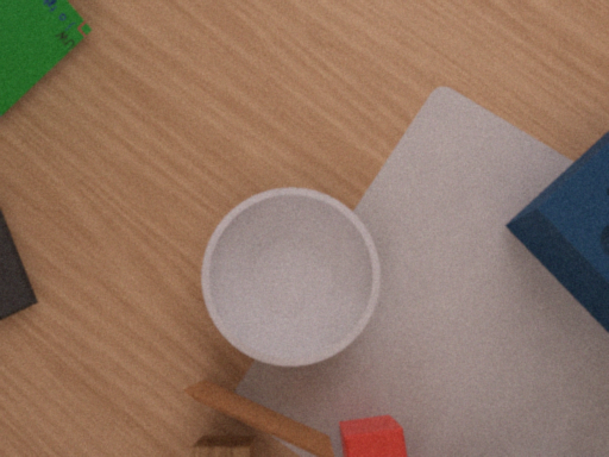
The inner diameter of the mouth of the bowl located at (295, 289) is 10.0 cm.
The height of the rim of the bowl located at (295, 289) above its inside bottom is 2.6 cm.
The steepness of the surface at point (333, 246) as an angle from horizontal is 36 degrees.
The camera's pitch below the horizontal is 79 degrees.
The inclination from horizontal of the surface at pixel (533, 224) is 90 degrees.
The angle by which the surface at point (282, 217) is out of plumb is 49 degrees.
